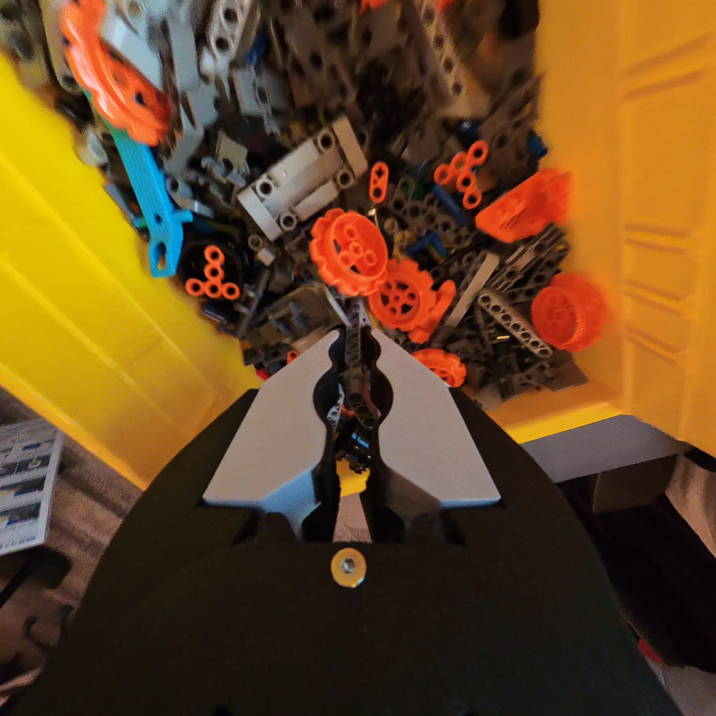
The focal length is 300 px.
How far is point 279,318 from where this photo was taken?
0.506 ft

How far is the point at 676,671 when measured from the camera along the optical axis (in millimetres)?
392

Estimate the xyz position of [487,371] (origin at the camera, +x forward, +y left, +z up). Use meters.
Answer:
(0.190, -0.082, -0.008)

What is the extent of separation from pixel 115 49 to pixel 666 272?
0.651 ft

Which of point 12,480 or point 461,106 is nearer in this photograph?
point 461,106

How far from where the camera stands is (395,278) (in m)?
0.159

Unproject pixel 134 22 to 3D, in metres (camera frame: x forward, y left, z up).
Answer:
(0.092, 0.069, 0.103)

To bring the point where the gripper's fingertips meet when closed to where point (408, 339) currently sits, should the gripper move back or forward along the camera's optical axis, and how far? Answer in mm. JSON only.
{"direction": "forward", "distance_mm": 30}

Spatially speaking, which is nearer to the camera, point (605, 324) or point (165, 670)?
point (165, 670)

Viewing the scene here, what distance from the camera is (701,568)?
44.2 cm

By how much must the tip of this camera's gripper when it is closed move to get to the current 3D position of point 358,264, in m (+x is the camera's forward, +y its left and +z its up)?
(-0.018, -0.001, 0.027)

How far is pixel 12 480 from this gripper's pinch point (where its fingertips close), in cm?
111.3

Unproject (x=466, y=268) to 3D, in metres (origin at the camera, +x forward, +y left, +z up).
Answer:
(0.162, -0.058, 0.048)

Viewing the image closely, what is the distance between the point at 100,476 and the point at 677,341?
1825 millimetres

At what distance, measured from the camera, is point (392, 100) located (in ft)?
0.398

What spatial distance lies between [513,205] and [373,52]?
7.9cm

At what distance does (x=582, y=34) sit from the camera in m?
0.097

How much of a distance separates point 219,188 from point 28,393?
0.104 meters

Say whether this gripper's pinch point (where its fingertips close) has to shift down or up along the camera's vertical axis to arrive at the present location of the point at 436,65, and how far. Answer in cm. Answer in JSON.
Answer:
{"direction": "up", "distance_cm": 9.7}

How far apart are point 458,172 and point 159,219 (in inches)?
5.46

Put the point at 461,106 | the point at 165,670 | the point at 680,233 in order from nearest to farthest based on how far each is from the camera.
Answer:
1. the point at 165,670
2. the point at 680,233
3. the point at 461,106

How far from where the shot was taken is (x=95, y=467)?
1.295m

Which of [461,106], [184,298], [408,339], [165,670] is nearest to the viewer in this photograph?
[165,670]

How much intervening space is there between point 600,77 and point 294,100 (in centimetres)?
11.0

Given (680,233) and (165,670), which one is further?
(680,233)

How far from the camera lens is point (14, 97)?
0.113 metres

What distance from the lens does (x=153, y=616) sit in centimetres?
4.5
